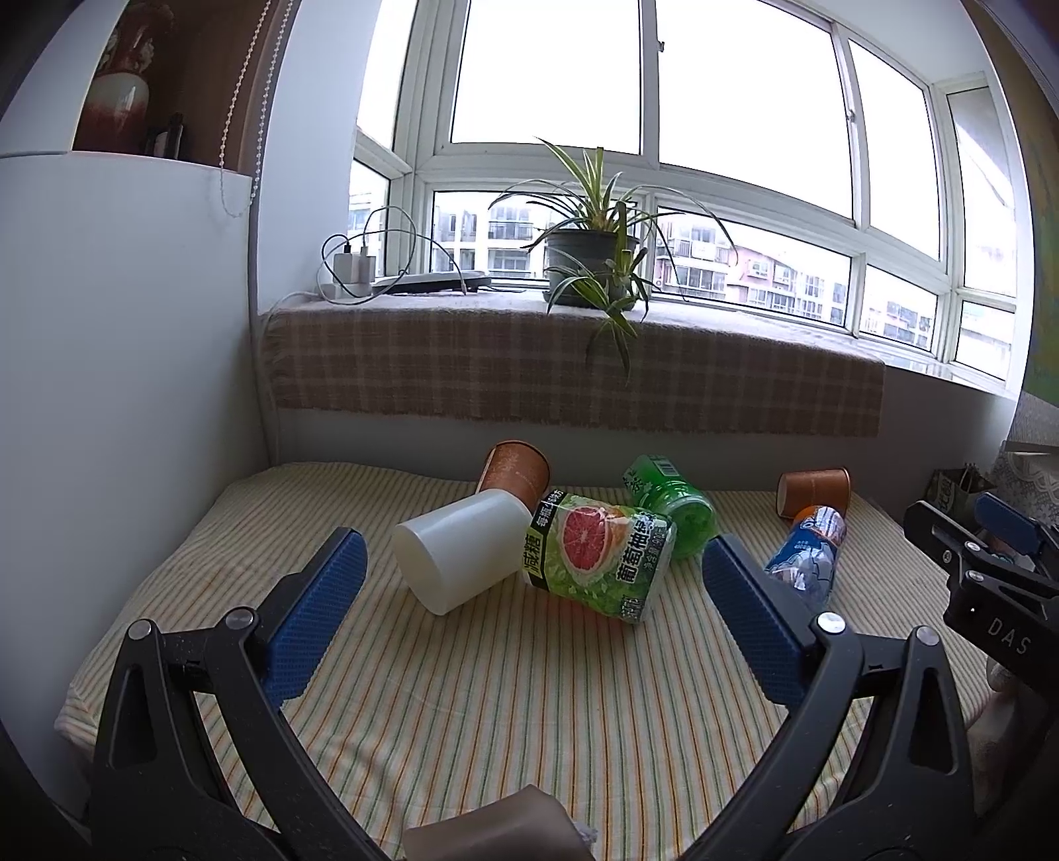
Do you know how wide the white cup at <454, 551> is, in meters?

roughly 0.066m

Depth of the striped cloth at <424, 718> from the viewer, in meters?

roughly 0.187m

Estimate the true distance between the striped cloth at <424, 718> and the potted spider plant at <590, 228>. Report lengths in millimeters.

roughly 595mm

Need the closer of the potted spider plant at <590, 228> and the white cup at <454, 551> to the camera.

the white cup

